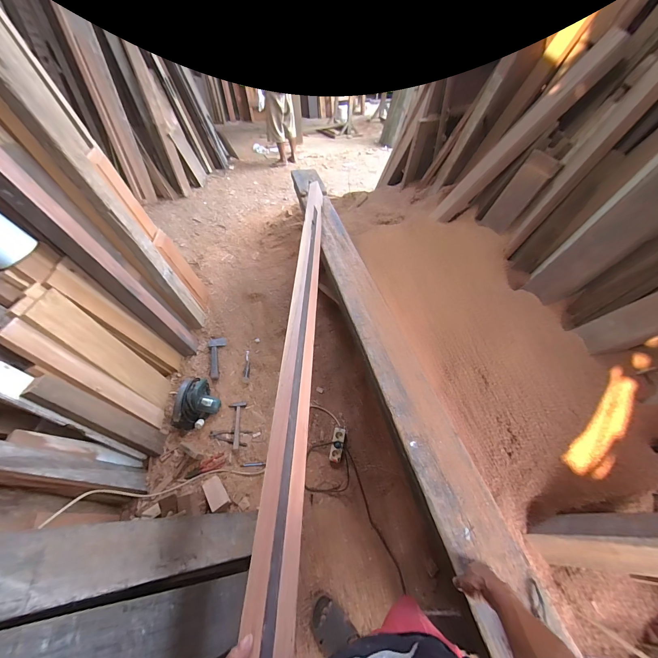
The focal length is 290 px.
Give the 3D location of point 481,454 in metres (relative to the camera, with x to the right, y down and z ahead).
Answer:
(0.560, 0.460, 1.051)

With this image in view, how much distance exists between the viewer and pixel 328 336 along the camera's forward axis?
6.075 feet

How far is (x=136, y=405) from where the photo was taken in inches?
55.33

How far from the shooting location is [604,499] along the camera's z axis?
0.879 meters

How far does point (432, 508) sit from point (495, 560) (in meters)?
0.169

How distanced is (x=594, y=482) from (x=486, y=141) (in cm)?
156.2

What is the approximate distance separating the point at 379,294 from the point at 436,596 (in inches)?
45.23

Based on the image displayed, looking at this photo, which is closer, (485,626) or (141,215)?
(485,626)

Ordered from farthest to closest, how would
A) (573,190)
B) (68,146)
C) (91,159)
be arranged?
1. (91,159)
2. (68,146)
3. (573,190)

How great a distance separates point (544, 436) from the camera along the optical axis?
94.6 cm

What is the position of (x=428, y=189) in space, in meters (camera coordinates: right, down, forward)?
(0.632, -0.884, 1.820)

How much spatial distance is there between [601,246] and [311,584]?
1548mm

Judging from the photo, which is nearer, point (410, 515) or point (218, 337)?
point (410, 515)

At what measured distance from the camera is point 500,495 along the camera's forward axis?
100.4cm

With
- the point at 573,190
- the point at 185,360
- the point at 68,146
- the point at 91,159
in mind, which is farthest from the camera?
the point at 185,360

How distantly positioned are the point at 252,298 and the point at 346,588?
1.775 meters

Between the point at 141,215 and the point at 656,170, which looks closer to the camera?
the point at 656,170

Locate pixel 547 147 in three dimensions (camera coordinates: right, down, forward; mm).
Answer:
(861, -715, 1130)

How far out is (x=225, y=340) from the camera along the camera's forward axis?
1.920 m

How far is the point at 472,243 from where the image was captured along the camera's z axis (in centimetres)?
136.1

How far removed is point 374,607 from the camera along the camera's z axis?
1.072 meters

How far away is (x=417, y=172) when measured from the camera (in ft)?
6.280

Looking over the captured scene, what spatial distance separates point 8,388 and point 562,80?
2.319 m
